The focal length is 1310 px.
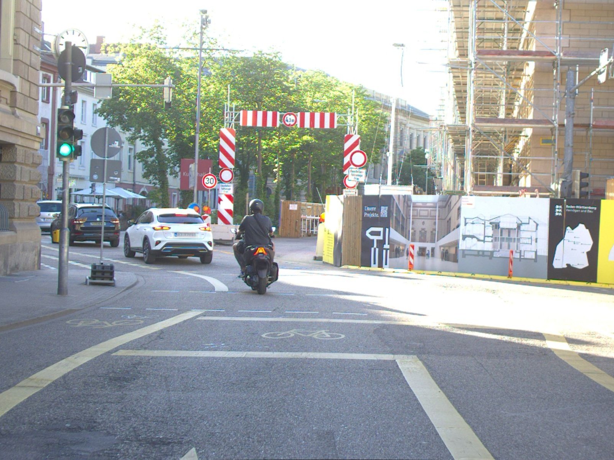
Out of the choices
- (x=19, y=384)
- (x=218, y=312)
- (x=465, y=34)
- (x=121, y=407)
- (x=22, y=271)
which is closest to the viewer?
(x=121, y=407)

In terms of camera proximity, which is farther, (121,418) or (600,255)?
(600,255)

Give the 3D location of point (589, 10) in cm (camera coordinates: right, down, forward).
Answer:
(871, -673, 4036)

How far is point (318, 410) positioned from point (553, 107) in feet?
104

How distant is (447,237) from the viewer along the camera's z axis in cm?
3364

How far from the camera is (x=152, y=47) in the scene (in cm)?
7450

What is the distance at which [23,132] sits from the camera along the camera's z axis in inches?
1065

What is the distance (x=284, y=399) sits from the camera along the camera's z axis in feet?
35.6

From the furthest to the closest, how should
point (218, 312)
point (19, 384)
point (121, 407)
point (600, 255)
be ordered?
point (600, 255), point (218, 312), point (19, 384), point (121, 407)

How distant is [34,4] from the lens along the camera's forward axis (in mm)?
28277

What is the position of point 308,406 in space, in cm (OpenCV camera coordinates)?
(1, 139, 1045)

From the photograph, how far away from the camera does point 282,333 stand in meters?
16.5

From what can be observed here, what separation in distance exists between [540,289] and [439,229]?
4.65 m

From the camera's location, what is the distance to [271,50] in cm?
7039

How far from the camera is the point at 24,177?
1096 inches

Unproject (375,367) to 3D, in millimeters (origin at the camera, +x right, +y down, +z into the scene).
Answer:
(693, 1379, 13247)

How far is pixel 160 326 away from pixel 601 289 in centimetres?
1585

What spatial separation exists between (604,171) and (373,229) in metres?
8.79

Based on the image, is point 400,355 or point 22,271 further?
point 22,271

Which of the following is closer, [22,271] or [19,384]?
[19,384]

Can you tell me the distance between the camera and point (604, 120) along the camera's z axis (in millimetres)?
40275

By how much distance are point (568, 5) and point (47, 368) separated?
99.8 feet

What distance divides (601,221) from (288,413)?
22043mm
